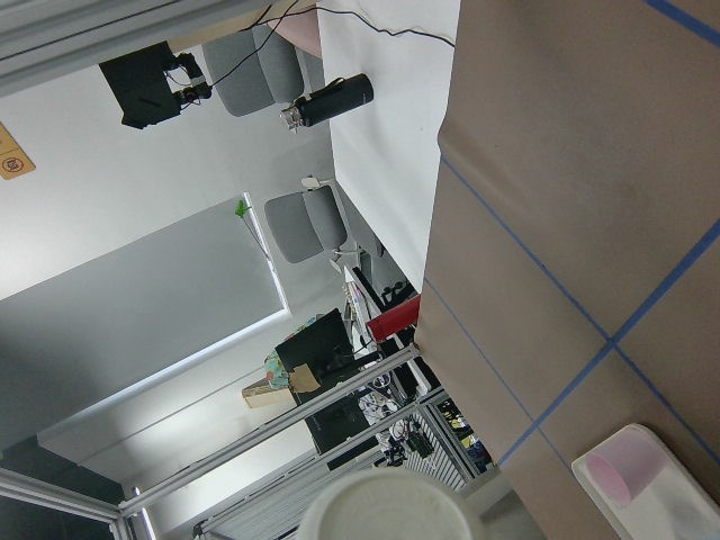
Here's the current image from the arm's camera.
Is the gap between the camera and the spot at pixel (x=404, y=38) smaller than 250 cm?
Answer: yes
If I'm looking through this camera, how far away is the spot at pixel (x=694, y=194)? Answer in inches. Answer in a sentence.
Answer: The depth of the spot at pixel (x=694, y=194) is 18.8 in.
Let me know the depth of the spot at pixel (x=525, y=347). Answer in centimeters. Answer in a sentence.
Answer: The z-distance from the camera to the spot at pixel (x=525, y=347) is 91.6 cm.
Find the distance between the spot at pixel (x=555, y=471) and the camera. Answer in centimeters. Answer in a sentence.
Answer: The spot at pixel (x=555, y=471) is at a depth of 105.3 cm.
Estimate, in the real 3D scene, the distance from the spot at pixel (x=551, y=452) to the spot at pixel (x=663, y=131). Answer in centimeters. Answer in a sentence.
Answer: A string stretched from the spot at pixel (x=551, y=452) to the spot at pixel (x=663, y=131) would measure 73.8 cm.
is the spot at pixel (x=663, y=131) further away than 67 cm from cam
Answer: no
